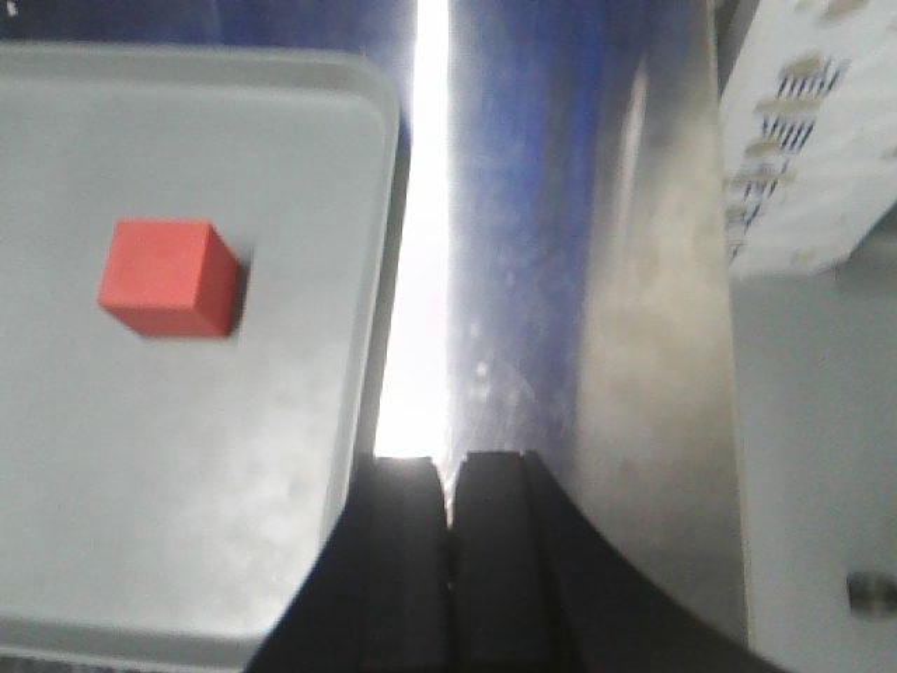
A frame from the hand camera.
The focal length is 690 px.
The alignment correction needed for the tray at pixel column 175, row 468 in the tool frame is 0.100 metres to the left and 0.076 metres down.
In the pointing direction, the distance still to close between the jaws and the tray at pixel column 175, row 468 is 0.120 metres.
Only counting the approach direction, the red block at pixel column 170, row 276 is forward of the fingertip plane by 0.135 metres.
